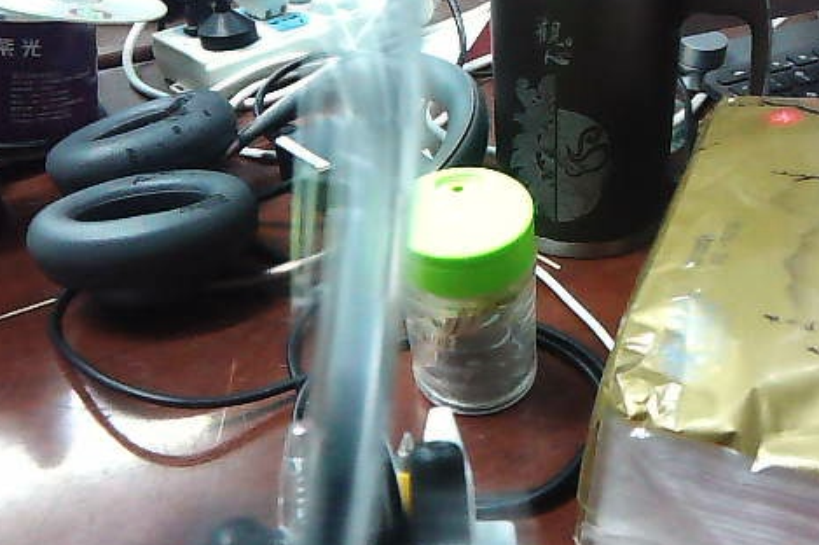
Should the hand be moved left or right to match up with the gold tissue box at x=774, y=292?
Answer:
Right, judging by the image.
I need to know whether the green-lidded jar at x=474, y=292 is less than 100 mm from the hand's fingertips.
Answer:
Nope.
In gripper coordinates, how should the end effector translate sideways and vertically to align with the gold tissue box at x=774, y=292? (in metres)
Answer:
Aligning the claw with the gold tissue box at x=774, y=292 in gripper coordinates takes 0.094 m right and 0.039 m down.
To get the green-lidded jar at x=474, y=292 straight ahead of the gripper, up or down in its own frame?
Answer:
In the tool frame, the vertical direction toward the green-lidded jar at x=474, y=292 is down.
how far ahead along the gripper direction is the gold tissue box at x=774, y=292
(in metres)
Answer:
Close to 0.094 m.
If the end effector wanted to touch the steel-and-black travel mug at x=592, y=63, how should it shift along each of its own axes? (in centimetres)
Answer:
Go 7.4 cm right, 3.7 cm down and 23.8 cm forward.
